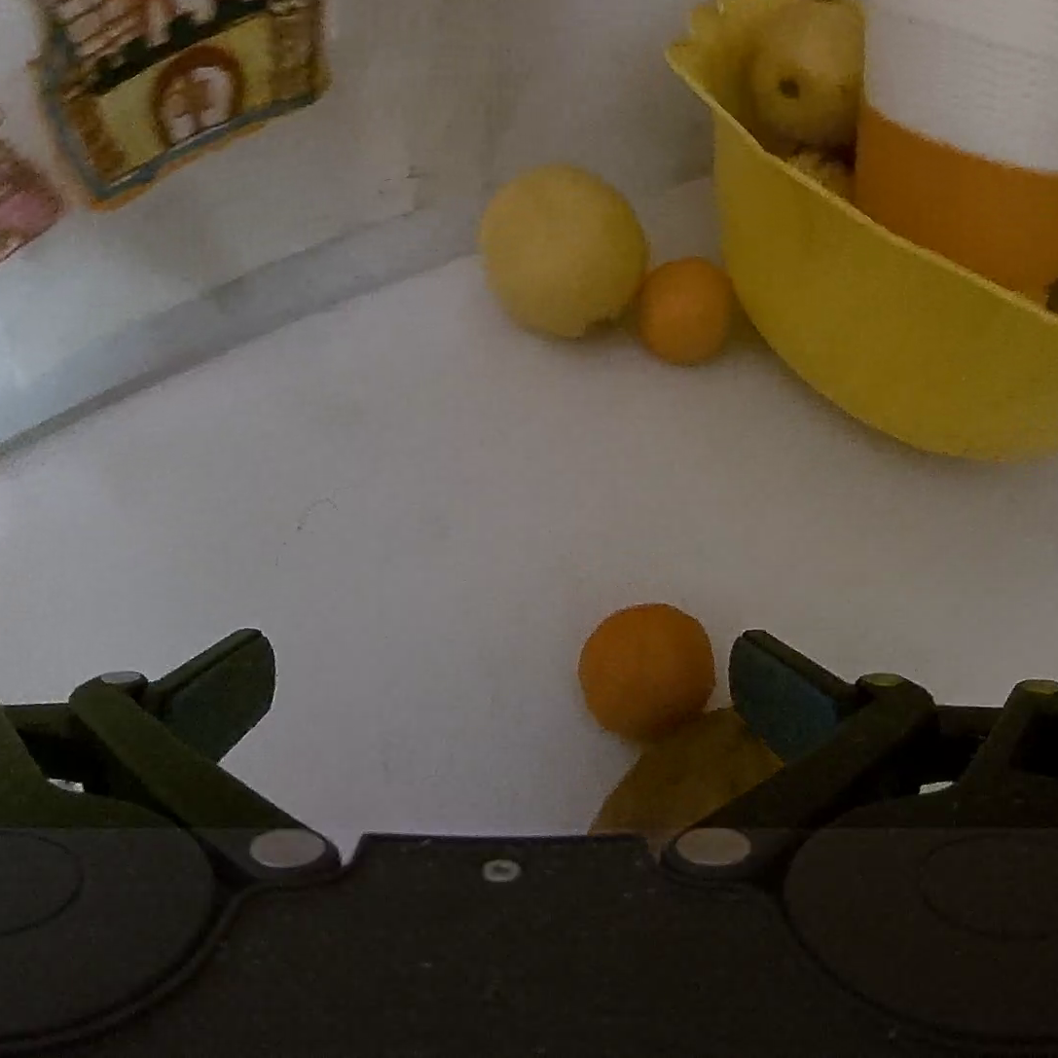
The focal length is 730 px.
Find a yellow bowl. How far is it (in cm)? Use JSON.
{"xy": [939, 357], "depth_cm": 16.4}
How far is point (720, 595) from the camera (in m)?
0.20
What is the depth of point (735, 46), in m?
0.21
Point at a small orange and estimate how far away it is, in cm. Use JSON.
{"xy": [647, 669], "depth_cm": 16.0}
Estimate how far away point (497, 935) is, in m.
0.04
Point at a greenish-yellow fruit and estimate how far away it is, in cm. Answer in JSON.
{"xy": [566, 256], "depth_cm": 21.9}
